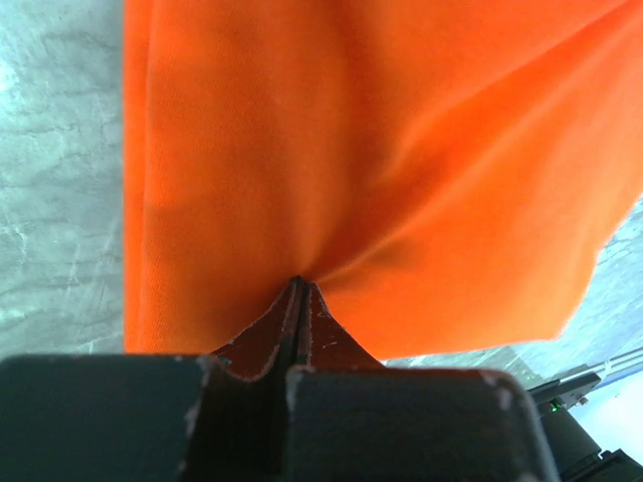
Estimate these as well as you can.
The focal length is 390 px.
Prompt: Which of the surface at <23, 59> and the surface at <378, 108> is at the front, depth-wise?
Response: the surface at <23, 59>

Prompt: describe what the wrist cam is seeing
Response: A dark gripper is pinching or pressing on a piece of bright orange fabric that lies on a grey, marbled-looking surface.

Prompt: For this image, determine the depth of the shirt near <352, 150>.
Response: about 0.119m

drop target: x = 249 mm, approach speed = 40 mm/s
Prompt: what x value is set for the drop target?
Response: 249 mm

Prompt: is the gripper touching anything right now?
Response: Yes, it's on the fabric.

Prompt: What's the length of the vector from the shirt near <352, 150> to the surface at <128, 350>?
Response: about 0.105m

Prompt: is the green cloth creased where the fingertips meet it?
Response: It's creased there, but the cloth is orange, not green.

